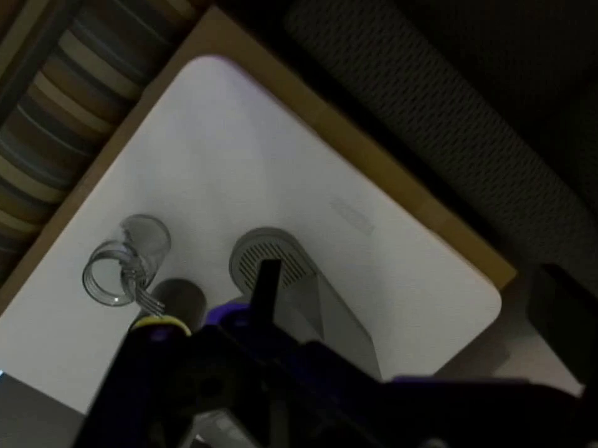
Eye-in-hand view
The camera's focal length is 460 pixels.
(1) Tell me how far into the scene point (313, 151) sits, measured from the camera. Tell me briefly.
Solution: The range from the camera to point (313, 151) is 62.7 cm.
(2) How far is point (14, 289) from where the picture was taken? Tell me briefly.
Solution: Point (14, 289) has a depth from the camera of 76.8 cm.
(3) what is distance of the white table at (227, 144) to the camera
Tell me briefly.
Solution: The white table at (227, 144) is at a depth of 62.5 cm.
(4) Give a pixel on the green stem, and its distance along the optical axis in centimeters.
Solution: This photo doesn't show any green stem.
